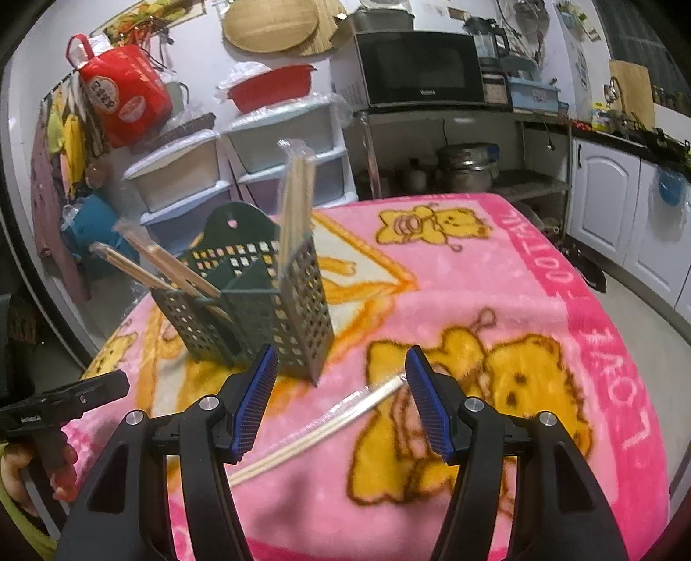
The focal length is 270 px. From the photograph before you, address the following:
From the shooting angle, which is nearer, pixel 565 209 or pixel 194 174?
pixel 194 174

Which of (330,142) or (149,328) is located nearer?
(149,328)

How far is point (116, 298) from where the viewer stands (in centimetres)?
96.5

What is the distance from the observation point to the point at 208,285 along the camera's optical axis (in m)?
0.198

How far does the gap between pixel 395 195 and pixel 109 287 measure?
1410mm

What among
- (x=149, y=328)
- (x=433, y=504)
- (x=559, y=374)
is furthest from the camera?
(x=149, y=328)

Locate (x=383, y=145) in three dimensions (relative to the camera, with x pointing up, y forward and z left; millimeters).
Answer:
(612, 1108, -176)

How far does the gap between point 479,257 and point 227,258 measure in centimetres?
33.7

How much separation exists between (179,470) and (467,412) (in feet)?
0.844

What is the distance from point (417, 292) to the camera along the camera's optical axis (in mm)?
304

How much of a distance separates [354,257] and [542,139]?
1.514 meters

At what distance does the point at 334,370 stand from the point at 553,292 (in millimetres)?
283

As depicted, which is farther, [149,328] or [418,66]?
[418,66]

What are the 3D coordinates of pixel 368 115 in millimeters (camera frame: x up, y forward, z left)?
(478, 671, -69)

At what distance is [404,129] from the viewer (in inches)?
42.77

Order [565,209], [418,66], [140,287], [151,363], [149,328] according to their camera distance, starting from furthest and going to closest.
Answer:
[565,209] > [140,287] > [418,66] > [149,328] > [151,363]

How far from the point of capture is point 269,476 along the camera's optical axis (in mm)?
168

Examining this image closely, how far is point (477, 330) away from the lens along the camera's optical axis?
25.4 cm

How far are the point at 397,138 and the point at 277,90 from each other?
2.121ft

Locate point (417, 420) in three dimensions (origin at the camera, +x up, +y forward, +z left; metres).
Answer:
(-0.113, 0.192, -0.059)

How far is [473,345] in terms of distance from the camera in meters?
0.241

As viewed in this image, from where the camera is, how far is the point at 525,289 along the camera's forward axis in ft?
0.937

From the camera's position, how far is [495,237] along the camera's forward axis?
0.397 meters
